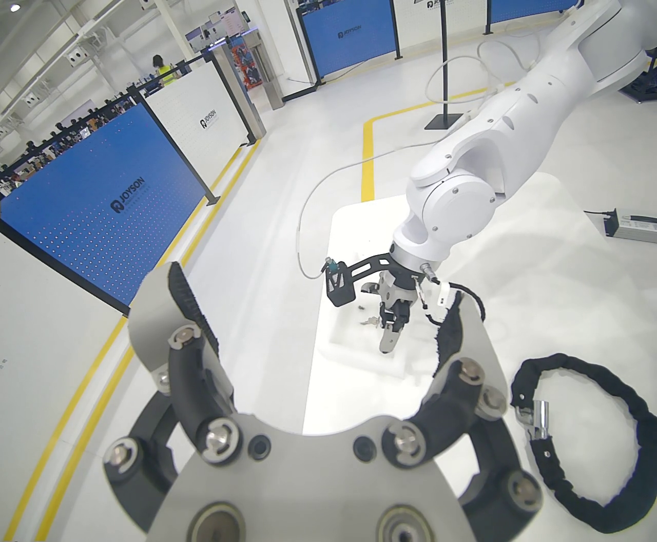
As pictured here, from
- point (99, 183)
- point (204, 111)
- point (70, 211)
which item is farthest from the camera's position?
point (204, 111)

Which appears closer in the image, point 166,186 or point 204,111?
point 166,186

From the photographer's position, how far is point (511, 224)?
21.58 inches

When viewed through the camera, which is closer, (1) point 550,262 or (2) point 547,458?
(2) point 547,458

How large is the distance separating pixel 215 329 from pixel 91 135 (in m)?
1.713

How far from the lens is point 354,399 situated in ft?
1.426

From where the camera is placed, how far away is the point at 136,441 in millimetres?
65

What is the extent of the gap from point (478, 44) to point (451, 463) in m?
4.887

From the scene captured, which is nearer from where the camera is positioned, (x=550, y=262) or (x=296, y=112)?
(x=550, y=262)

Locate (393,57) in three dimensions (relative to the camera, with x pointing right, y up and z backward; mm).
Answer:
(1372, 3770, -4033)

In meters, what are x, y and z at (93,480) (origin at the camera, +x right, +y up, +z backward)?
(-1.193, -1.107, -1.181)

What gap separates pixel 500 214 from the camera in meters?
0.574

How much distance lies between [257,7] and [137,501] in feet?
18.142

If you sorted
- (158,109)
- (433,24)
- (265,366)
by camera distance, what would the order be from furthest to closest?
(433,24), (158,109), (265,366)

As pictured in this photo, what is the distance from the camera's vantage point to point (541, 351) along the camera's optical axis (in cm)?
38.3

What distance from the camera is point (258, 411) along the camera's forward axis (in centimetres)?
113.1

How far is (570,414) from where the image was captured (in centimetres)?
31.9

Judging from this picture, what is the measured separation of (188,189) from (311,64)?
357.5cm

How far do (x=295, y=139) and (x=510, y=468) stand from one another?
3574 mm

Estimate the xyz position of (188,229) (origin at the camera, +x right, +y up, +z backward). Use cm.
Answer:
(-133.8, 48.4, -256.7)

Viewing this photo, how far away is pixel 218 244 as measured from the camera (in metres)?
2.186

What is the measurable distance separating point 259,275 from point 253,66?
4.372 metres

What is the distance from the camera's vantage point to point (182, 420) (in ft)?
0.213
